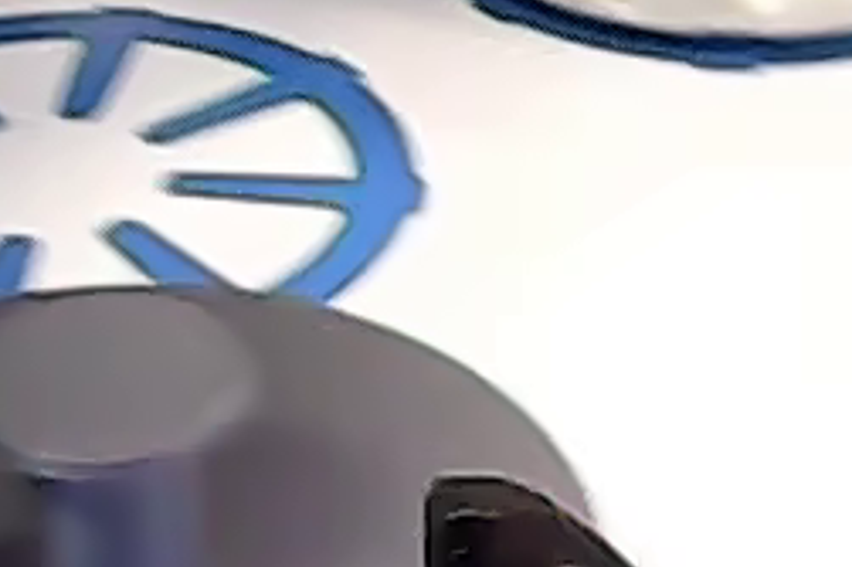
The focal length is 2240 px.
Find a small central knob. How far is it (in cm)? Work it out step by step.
Position in the image: (106, 392)
Edge pixels: (44, 559), (144, 292)
Apparent size = √((144 − 44)² + (559 − 292)²) = 285 px
Real size ≈ 2.7 cm
Distance from the camera = focal length × real size ÷ apparent size = 2240 × 2.7 ÷ 285 = 21.2 cm
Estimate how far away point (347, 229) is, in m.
0.280
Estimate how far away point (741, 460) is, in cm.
23.5
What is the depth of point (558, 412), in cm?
24.4
